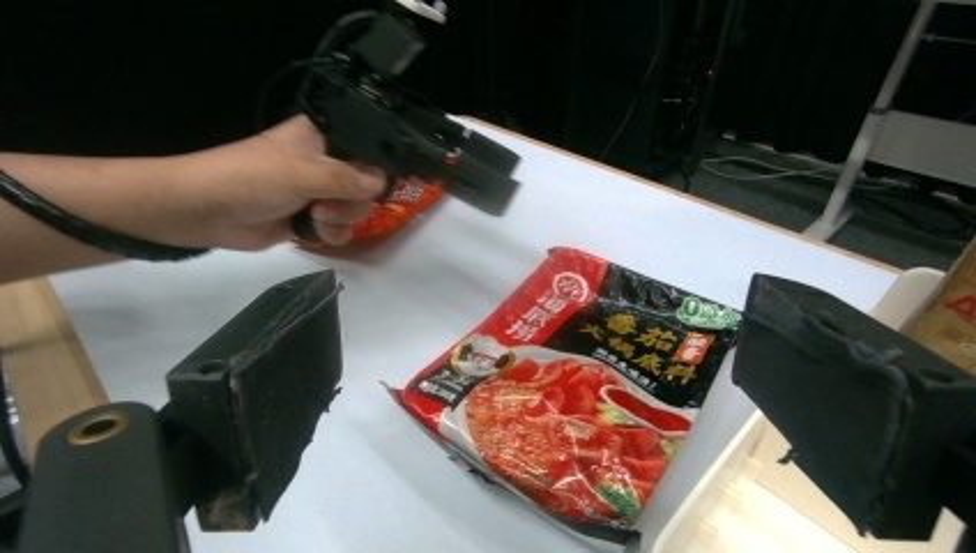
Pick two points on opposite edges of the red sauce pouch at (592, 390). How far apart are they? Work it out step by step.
True size ≈ 13.7 cm
Endpoints: (472, 330), (683, 437)
Size in the image = √((683 − 472)² + (437 − 330)²) = 237 px
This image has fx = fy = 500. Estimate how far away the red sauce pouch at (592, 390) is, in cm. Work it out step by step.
Depth = focal length × true size / size in the image = 500 × 13.7 / 237 = 28.9 cm
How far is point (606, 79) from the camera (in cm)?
150.9
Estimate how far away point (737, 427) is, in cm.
29.6
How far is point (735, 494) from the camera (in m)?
0.257
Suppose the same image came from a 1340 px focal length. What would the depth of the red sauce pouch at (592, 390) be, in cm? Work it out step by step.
Depth = focal length × true size / size in the image = 1340 × 13.7 / 237 = 77.5 cm
